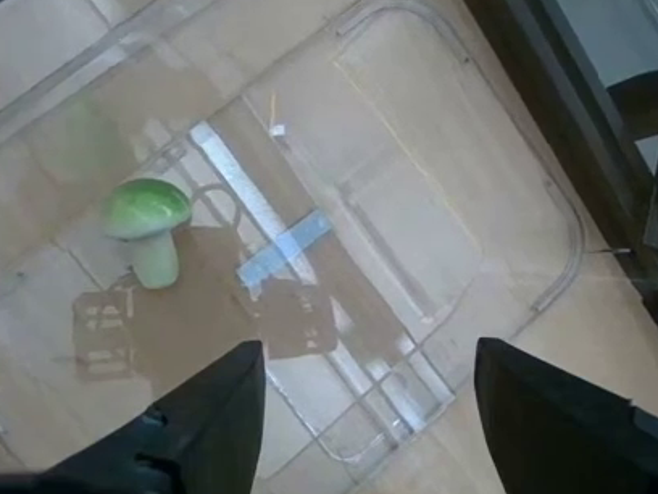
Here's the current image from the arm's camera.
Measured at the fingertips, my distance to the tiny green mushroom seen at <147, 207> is 92mm.
